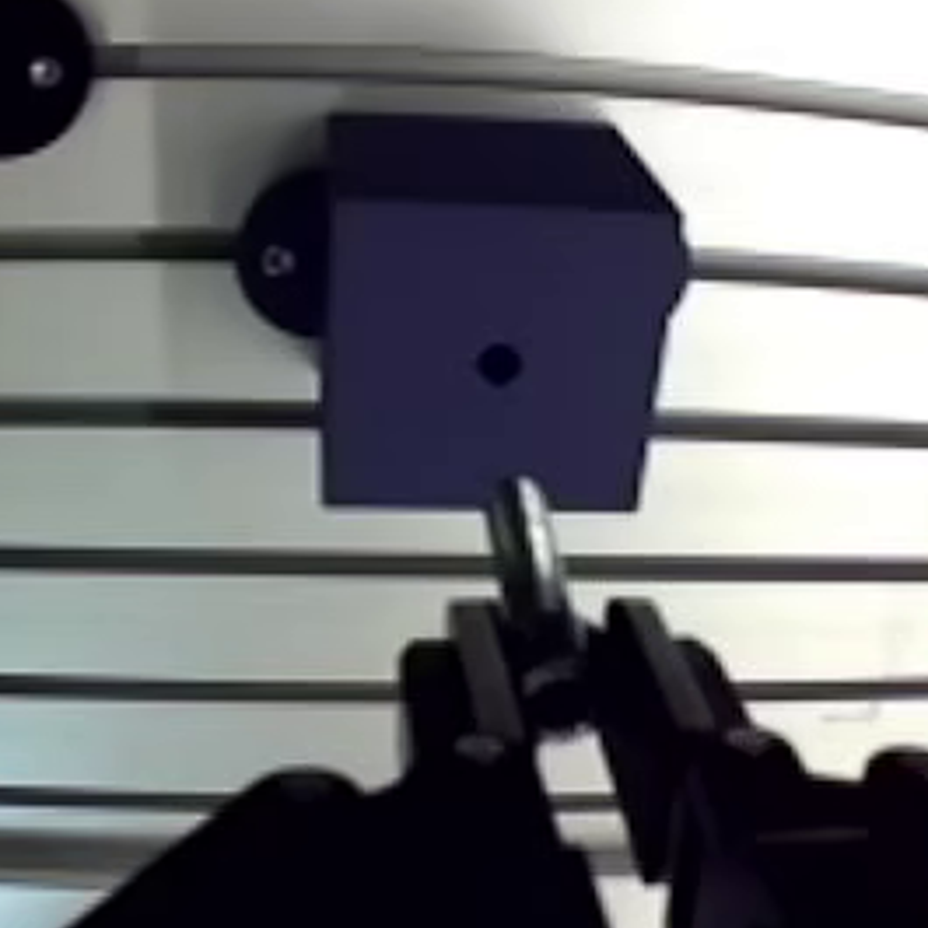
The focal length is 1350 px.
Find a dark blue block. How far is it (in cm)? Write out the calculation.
Location: (506, 225)
Endpoints: (331, 310), (667, 316)
Span in the image = sqrt((667 - 331)^2 + (316 - 310)^2) = 336 px
True span ≈ 7.3 cm
Distance = focal length * true span / span in the image = 1350 * 7.3 / 336 = 29.3 cm
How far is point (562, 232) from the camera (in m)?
0.273
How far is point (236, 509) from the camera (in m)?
0.392
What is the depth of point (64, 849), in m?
0.466
